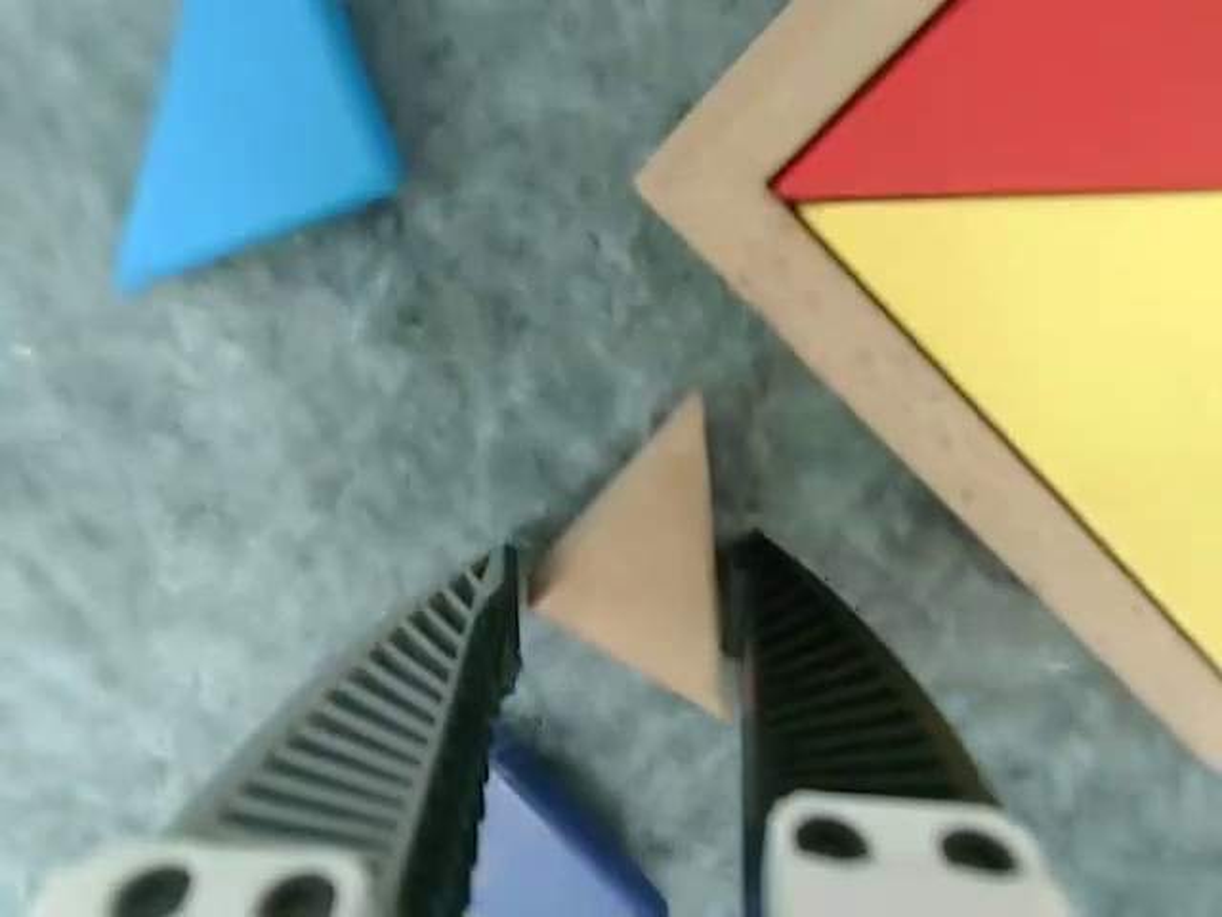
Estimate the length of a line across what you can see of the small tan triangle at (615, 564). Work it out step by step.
Physical span ≈ 2.4 cm
Edge pixels: (540, 572), (715, 555)
Span in the image = √((715 - 540)² + (572 - 555)²) = 176 px
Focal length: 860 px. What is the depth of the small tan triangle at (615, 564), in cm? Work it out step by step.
Depth = focal length · physical span / span in the image = 860 · 2.4 / 176 = 11.7 cm
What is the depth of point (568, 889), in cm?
13.6
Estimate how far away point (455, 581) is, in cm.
11.1
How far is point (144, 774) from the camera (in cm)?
13.6
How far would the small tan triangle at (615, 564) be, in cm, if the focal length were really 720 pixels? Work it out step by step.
Depth = focal length · physical span / span in the image = 720 · 2.4 / 176 = 9.8 cm
